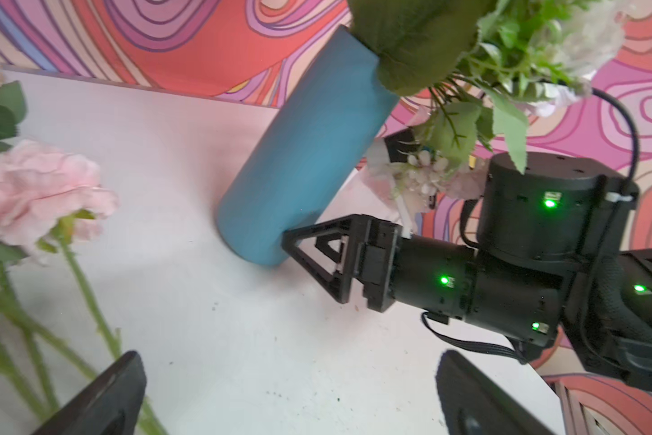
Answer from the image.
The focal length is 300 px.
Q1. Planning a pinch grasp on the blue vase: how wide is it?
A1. about 8.0 centimeters

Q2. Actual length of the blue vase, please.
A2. about 20.7 centimeters

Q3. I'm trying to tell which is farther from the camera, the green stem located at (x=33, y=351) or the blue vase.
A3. the blue vase

